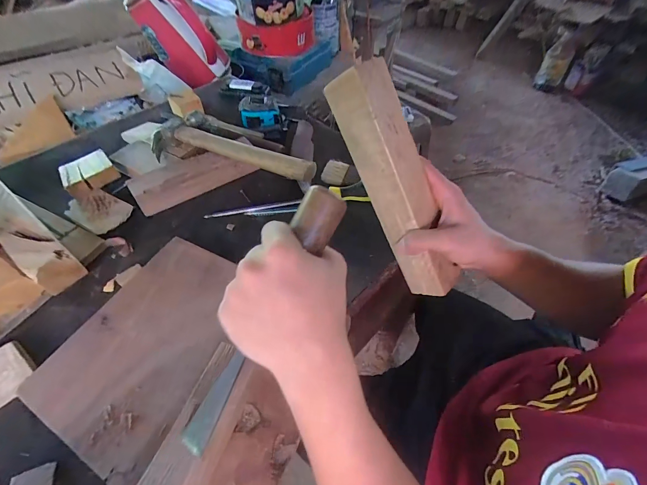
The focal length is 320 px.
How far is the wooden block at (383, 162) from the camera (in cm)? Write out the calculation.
Opposite edges: (351, 66), (437, 295)
Real size ~ 24.9 cm
Size in pixels = sqrt((437 - 351)**2 + (295 - 66)**2) = 245 px
Distance from the camera = focal length * real size / size in pixels = 320 * 24.9 / 245 = 32.5 cm
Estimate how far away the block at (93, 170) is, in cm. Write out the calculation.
Opposite edges: (63, 186), (112, 163)
Real size ~ 8.2 cm
Size in pixels = sqrt((112 - 63)**2 + (186 - 163)**2) = 54 px
Distance from the camera = focal length * real size / size in pixels = 320 * 8.2 / 54 = 48.6 cm
